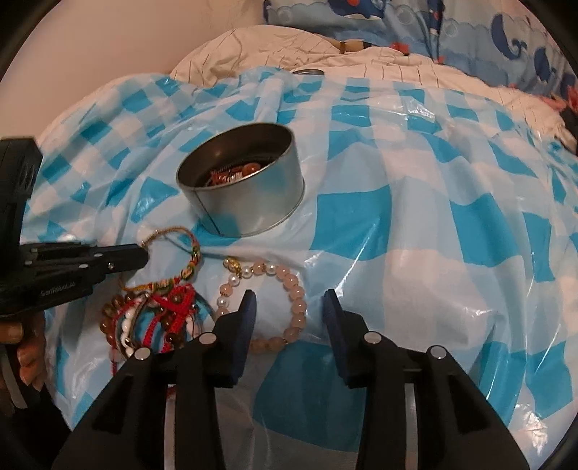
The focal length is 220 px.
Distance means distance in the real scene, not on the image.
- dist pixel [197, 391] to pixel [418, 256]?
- My estimate is 0.12 m.
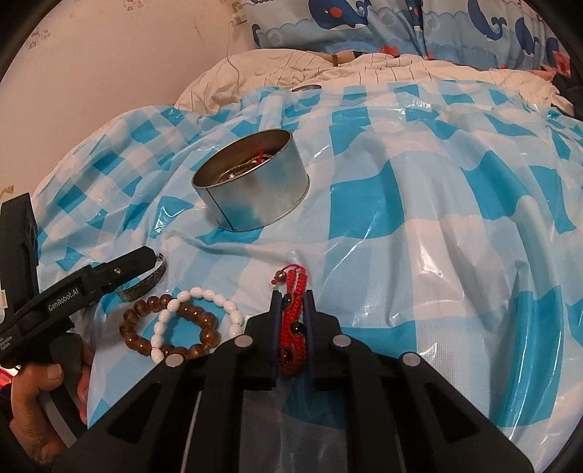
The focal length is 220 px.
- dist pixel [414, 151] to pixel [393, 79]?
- My estimate is 0.55 m.
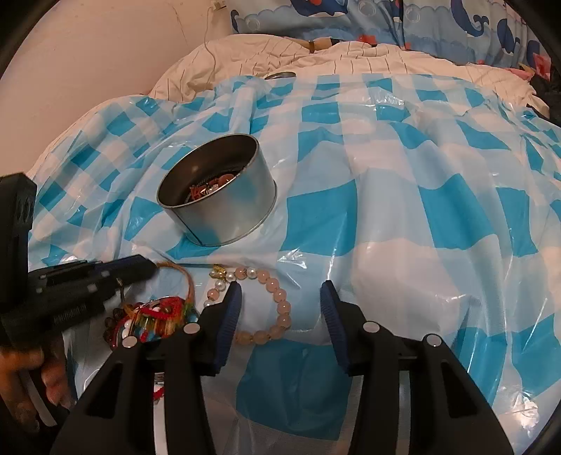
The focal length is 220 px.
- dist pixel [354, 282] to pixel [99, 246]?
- My estimate is 0.32 m.
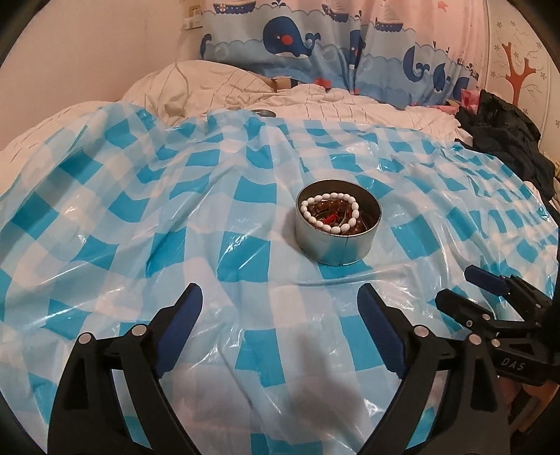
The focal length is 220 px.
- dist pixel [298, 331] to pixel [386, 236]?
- My estimate is 0.17 m.
